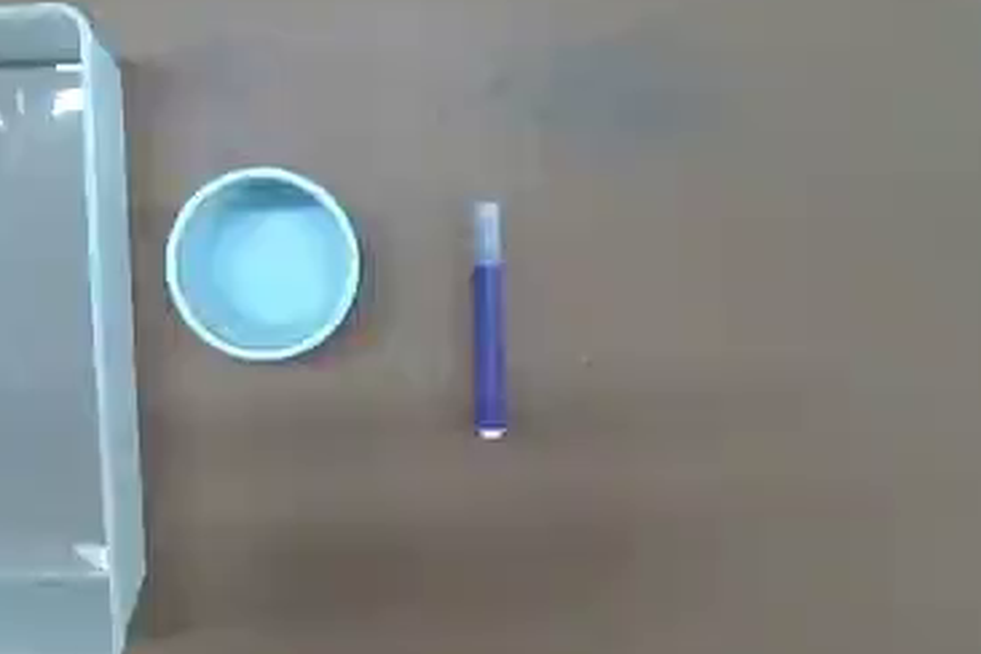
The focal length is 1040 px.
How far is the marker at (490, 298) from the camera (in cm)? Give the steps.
Actual span: about 13.1 cm
Endpoints: (490, 202), (490, 438)
Apparent span = 438 - 202 = 236 px
Depth = focal length * actual span / apparent span = 1040 * 13.1 / 236 = 57.7 cm
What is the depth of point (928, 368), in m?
0.585
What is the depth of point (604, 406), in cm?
59.1
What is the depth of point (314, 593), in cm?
61.4
